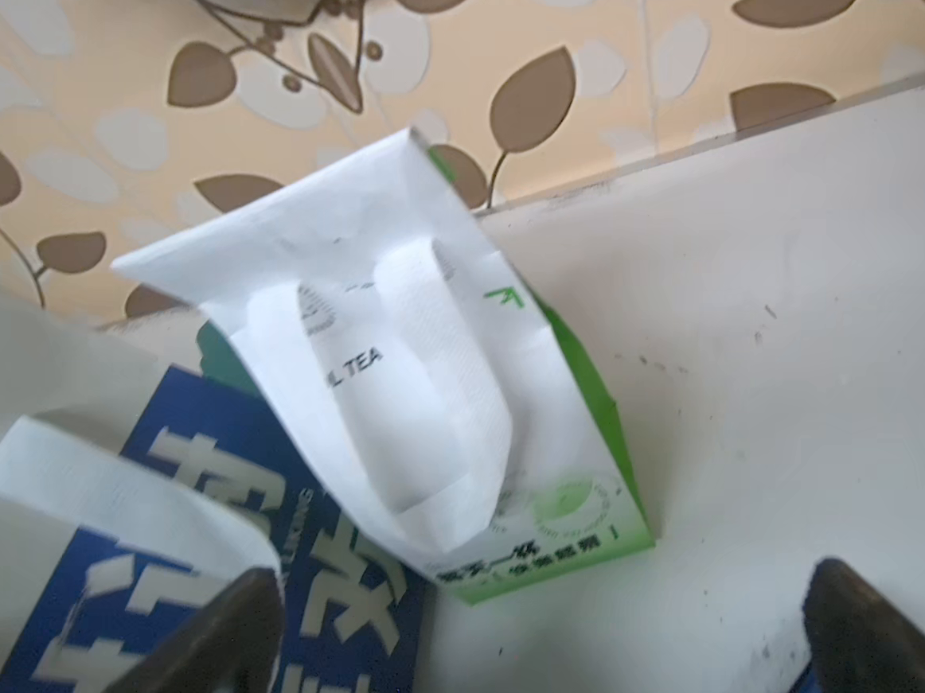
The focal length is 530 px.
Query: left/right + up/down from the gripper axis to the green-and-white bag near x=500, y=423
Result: Go 0.6 inches left and 2.4 inches down.
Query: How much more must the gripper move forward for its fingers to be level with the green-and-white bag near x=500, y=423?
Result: Roughly 4.7 inches ahead of the tips.
